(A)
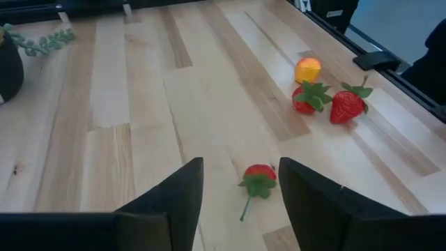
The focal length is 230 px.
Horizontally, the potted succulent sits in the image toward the left.
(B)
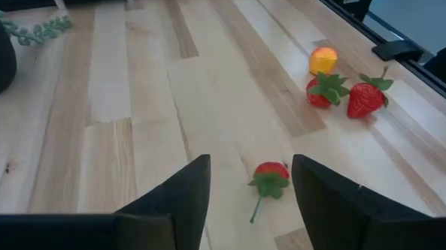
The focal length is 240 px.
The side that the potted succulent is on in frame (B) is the left.
